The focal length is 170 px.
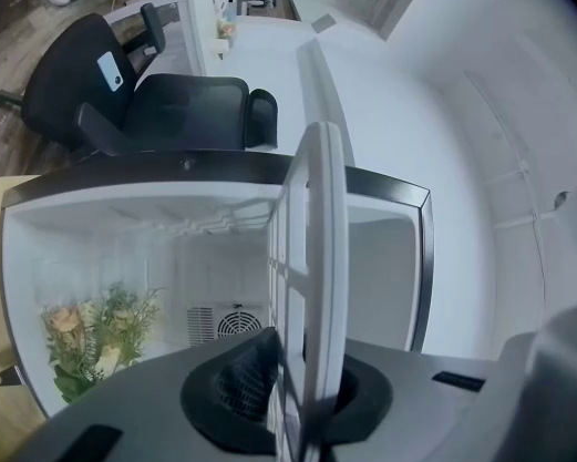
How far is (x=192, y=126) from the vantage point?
0.543 metres

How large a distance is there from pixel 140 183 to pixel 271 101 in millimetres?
844

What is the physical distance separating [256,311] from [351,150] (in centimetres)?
74.9

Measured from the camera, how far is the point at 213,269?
256 mm

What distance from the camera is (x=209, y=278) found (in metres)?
0.253

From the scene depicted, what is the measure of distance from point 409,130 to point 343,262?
1275 millimetres

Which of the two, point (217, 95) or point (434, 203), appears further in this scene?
point (434, 203)

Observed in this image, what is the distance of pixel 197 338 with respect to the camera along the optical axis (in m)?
0.231

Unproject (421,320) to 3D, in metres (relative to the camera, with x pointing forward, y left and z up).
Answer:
(0.109, -0.115, -0.074)

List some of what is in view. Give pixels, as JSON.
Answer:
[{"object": "shelf", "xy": [312, 285]}]

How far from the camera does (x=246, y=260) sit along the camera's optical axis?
26.7 cm

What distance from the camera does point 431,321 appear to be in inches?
24.46

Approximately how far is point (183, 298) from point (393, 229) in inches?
12.21

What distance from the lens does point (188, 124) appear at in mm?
537

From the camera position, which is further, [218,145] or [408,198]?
[218,145]

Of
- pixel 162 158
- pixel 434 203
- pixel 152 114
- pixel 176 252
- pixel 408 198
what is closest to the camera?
pixel 162 158

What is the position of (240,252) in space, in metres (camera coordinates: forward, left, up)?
(0.266, 0.078, -0.034)

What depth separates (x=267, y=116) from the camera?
670 millimetres
